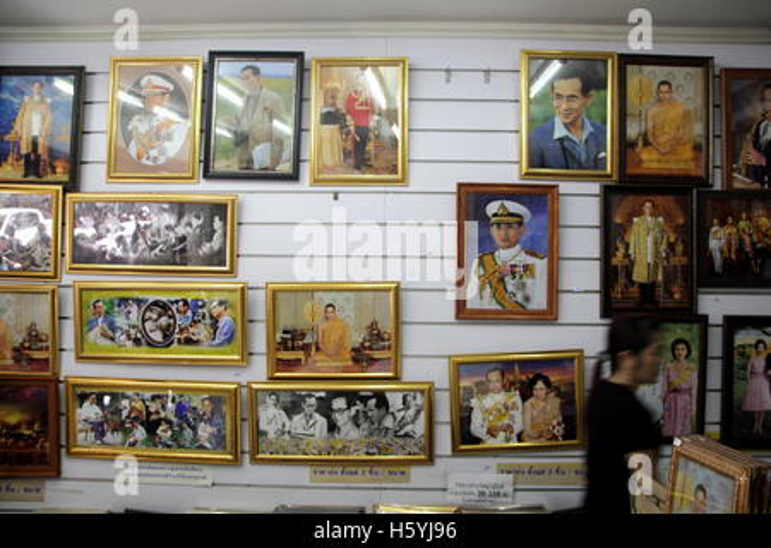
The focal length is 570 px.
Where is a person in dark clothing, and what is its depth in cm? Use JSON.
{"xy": [621, 415], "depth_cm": 166.0}
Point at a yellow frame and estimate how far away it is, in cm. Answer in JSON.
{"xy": [341, 389], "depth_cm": 207.4}
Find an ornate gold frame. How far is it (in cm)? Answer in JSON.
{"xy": [158, 387], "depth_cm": 209.7}
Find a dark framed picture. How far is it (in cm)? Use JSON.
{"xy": [508, 252], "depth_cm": 205.8}
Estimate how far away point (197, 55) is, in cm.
209.0
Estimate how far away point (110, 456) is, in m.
2.10
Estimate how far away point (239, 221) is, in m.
2.08
